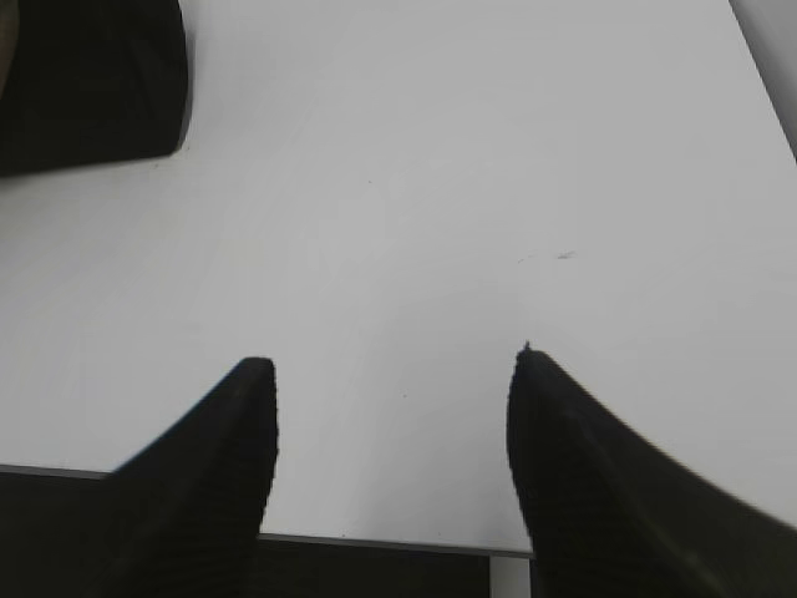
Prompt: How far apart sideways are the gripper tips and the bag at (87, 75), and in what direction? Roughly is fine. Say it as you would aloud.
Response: Left one hundred eighty-two millimetres.

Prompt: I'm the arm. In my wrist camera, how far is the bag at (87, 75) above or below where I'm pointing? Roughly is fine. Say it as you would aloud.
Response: Up twenty-nine millimetres.

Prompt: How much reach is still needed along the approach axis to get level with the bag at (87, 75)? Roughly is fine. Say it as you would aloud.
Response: Two hundred ninety-eight millimetres.

